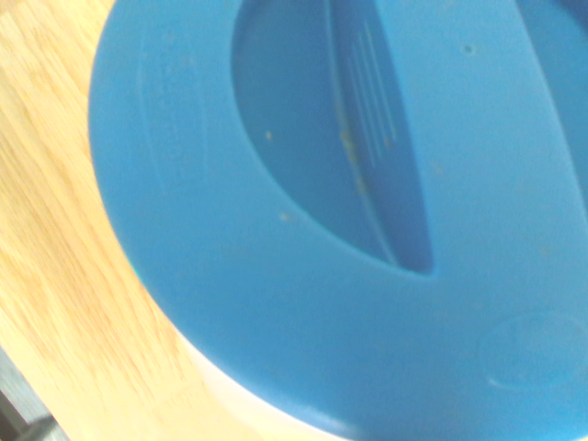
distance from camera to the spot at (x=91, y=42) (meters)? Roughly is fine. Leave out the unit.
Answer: 0.35
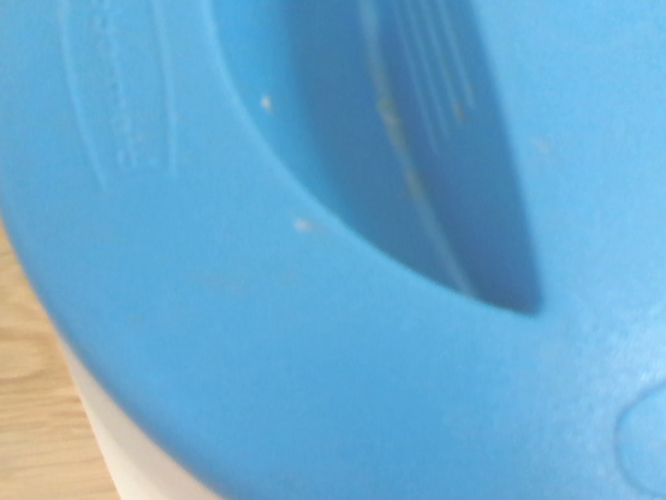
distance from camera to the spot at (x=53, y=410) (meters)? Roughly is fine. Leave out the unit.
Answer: 0.40
